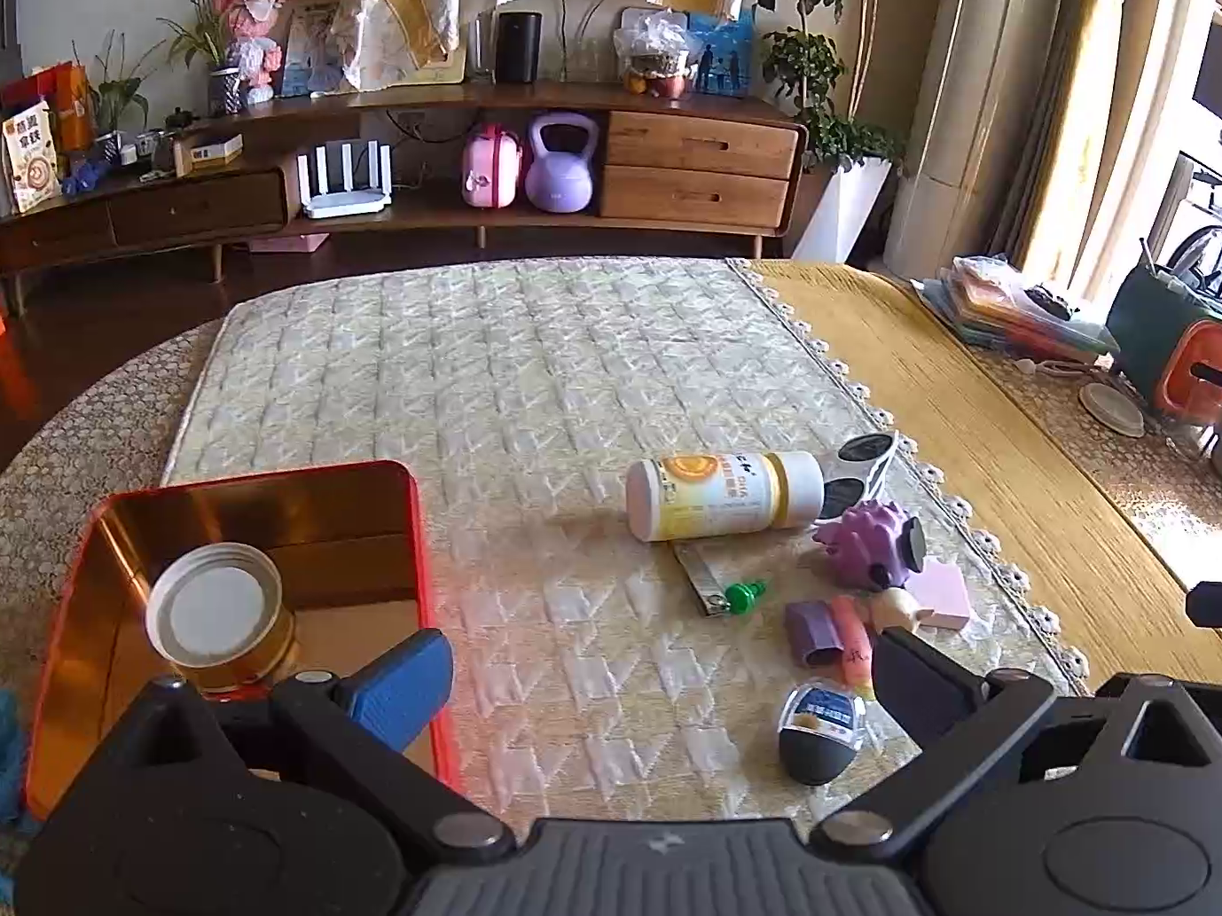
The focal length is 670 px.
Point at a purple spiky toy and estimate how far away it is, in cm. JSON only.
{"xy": [874, 543], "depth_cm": 33.4}
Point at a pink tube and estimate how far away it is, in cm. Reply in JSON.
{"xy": [849, 627], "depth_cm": 32.1}
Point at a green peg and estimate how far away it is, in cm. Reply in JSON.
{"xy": [741, 595], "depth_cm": 33.3}
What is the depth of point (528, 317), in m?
0.544
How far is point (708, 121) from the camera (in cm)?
149.4
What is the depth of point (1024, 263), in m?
1.537
